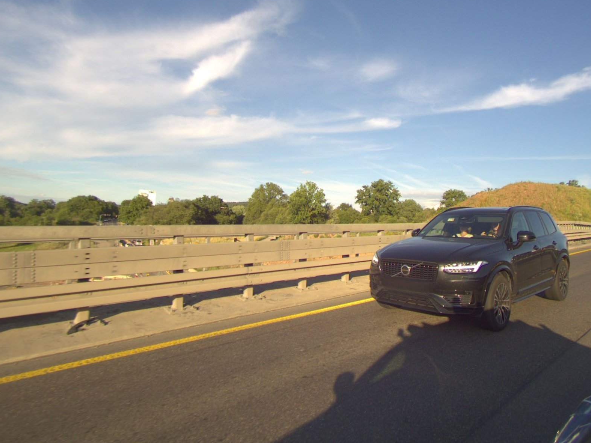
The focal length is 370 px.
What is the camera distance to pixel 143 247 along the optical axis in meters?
5.27

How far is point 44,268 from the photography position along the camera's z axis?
58.5 m

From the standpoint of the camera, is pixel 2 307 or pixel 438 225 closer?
pixel 438 225

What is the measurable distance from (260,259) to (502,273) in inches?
149

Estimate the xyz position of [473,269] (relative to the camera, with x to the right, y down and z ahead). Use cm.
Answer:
(240, 62, 501)

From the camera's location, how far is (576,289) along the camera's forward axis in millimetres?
7873

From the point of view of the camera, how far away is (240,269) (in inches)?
249

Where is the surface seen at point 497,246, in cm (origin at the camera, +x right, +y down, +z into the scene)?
(293, 35, 540)

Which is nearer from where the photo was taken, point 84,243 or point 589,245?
point 84,243

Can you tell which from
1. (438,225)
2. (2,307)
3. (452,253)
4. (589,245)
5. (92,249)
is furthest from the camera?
(2,307)

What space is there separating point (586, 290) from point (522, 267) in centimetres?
370

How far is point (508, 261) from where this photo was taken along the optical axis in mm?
5173

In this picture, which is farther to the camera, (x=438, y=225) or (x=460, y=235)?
(x=438, y=225)

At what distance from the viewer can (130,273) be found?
204 inches

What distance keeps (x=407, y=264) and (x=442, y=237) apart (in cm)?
128

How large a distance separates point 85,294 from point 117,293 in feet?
13.2

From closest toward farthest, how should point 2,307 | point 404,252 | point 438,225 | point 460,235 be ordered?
point 404,252
point 460,235
point 438,225
point 2,307

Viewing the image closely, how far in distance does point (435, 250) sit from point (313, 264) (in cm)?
268

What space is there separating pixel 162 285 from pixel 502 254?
158ft

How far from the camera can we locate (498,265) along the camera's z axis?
506 centimetres

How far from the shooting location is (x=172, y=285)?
161 ft

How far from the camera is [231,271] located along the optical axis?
6223 millimetres

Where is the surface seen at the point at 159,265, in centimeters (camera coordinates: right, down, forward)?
(-198, 61, 543)
